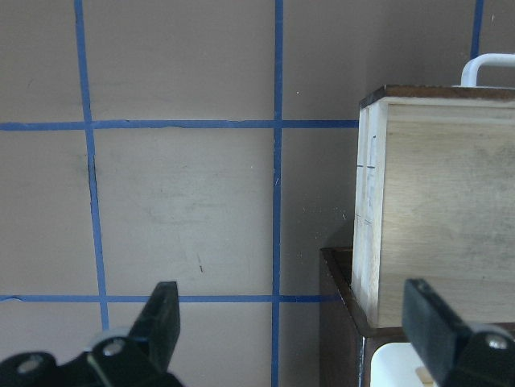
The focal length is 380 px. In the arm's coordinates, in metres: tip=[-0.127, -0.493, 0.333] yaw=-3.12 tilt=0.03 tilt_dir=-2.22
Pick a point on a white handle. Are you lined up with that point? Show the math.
White handle: pixel (488, 60)
Going straight down, the gripper lands at: (273, 175)
Error right in the picture ≈ 0.184 m
Error up in the picture ≈ 0.118 m
Picture right, in the arm's axes = (cos(yaw), sin(yaw)) = (cos(-3.12), sin(-3.12)) = (-1.000, -0.022)
Picture up, in the arm's axes = (-sin(yaw), cos(yaw)) = (0.022, -1.000)
Move = error right × picture right + error up × picture up = 0.184 × (-1.000, -0.022) + 0.118 × (0.022, -1.000) = (-0.181, -0.122) m
Goal = tip + move = (-0.127, -0.493) + (-0.181, -0.122) = (-0.308, -0.615) m
Distance to move = √((-0.181)² + (-0.122)²) = 0.218 m
Lined up (within 0.02 m)? 0.218 ≥ 0.02, so no
